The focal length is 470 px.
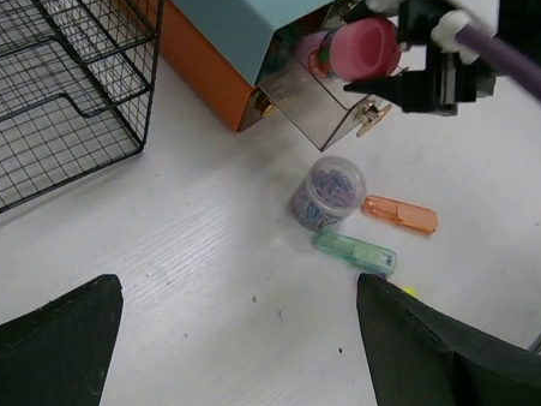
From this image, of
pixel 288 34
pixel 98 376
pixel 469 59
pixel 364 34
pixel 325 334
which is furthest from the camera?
pixel 325 334

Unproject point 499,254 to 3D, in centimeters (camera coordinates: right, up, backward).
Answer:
(25.7, -5.8, -53.0)

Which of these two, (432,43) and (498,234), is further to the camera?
(498,234)

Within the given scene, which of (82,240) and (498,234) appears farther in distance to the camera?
(498,234)

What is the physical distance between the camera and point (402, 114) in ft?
1.913

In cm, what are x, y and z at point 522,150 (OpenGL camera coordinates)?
(32.3, 6.6, -61.5)

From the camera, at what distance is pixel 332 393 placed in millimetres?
409

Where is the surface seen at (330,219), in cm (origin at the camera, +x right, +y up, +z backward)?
(5.7, -1.6, -45.3)

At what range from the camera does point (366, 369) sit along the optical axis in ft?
1.401

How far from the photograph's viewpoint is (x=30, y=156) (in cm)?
42.9

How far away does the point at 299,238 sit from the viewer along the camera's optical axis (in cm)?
46.9

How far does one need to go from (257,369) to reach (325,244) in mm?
139

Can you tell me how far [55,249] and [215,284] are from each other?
14.3 cm

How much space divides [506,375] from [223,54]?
1.345 ft

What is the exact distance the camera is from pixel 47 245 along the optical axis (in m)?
0.397

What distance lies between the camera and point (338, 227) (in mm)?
488

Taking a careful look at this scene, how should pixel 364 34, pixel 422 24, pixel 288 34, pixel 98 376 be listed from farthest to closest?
pixel 288 34 → pixel 364 34 → pixel 422 24 → pixel 98 376

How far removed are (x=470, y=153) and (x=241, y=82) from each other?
1.030 ft

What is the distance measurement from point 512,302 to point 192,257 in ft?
1.137

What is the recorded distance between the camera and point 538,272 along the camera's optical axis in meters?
0.535

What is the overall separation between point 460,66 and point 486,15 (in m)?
0.048

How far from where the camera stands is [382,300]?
118 mm

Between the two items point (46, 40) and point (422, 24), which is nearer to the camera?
point (422, 24)
